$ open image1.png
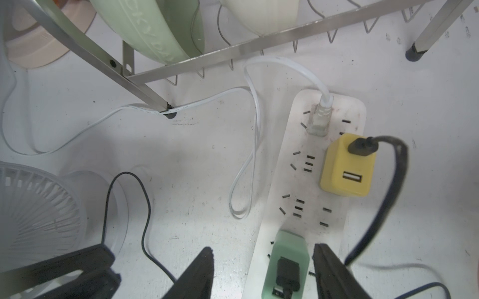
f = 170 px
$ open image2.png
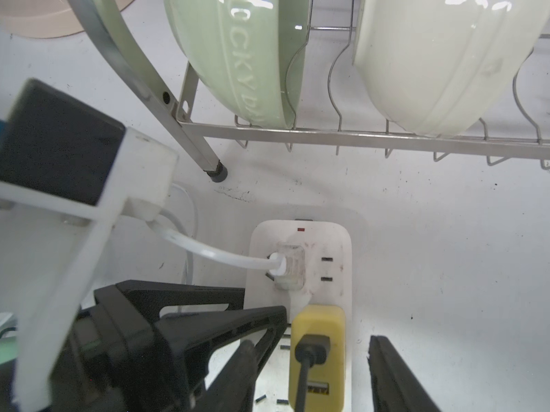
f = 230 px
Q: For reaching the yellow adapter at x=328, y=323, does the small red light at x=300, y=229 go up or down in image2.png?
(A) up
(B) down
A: B
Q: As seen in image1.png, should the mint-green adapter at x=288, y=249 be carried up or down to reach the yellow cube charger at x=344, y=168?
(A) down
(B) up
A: B
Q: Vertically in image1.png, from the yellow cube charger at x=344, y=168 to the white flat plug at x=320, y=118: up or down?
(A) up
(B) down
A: A
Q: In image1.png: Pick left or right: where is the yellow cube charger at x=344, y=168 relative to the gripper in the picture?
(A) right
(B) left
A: A
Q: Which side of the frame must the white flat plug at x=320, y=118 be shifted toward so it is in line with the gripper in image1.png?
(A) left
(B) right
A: A
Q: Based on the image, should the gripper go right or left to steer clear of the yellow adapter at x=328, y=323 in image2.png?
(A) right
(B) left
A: B
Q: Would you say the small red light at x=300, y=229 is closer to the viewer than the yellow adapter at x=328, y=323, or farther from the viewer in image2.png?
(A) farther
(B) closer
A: A
